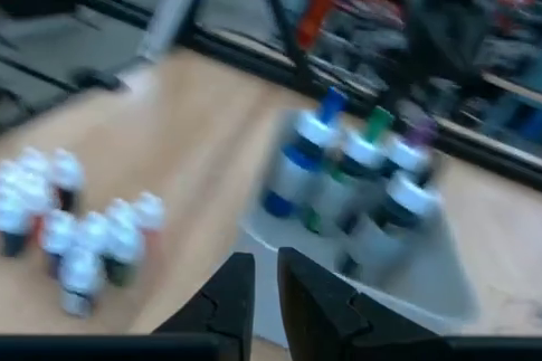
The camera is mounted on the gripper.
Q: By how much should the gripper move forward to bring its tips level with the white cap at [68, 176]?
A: Approximately 143 millimeters
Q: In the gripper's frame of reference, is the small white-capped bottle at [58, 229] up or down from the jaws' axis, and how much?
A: 33 millimeters down
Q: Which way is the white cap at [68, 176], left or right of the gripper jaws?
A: Left
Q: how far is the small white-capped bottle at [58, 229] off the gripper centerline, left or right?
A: 108 millimeters to the left
